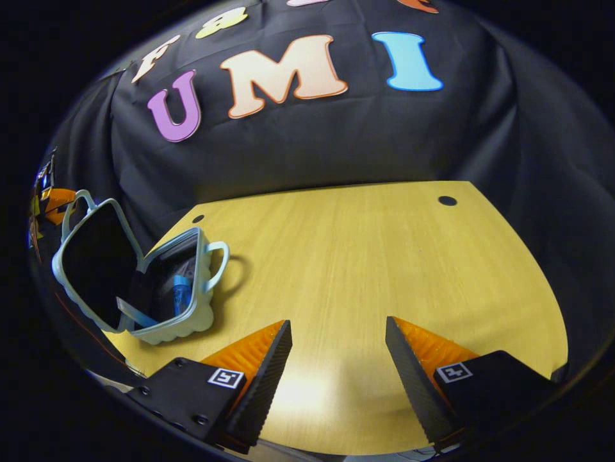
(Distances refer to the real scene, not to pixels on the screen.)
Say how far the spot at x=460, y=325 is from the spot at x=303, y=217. 47.4 cm
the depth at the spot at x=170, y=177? 76.5 cm
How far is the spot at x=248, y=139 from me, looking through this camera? 61.0 cm
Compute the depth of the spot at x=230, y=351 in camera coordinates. 9.7 cm
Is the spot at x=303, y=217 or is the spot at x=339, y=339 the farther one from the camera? the spot at x=303, y=217
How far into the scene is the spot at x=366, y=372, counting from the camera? 20.4 cm
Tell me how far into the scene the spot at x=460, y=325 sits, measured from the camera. 21.0 cm
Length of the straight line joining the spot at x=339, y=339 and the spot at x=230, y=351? 21.3 cm
